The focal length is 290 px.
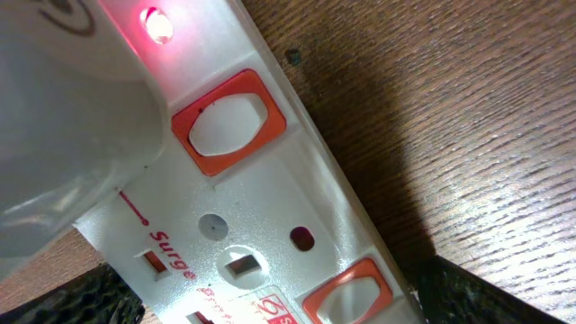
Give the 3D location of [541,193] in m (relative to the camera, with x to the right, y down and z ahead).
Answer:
(0.071, 0.009, 0.081)

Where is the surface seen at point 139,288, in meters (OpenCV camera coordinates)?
(-0.040, 0.035, 0.081)

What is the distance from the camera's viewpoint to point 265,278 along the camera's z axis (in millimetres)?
73

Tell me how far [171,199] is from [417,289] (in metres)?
0.08

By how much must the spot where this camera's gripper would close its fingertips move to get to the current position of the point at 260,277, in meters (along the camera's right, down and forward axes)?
(-0.006, -0.006, -0.022)

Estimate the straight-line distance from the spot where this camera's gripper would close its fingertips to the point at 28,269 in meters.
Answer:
0.11

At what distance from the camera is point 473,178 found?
0.08 m

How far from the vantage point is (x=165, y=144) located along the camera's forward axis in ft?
0.21

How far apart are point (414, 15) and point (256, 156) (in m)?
0.05

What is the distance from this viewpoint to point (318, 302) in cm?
7.4

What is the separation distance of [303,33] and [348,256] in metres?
0.06

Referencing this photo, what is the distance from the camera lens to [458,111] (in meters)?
0.08

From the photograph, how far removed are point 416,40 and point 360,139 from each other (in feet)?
0.09

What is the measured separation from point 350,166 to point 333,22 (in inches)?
1.50

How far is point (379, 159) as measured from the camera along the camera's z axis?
0.08 metres

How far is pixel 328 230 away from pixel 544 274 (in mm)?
75

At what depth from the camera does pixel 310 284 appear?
73 mm

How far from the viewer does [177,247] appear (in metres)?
0.07

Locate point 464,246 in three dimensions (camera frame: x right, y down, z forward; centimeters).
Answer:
(5.5, 2.6, 8.9)

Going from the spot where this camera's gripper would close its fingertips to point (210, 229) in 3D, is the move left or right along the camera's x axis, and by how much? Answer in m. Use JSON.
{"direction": "left", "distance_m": 0.018}

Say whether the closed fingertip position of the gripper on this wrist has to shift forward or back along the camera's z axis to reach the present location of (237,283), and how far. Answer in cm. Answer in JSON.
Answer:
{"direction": "back", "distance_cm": 2.0}

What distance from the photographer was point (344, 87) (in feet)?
0.25
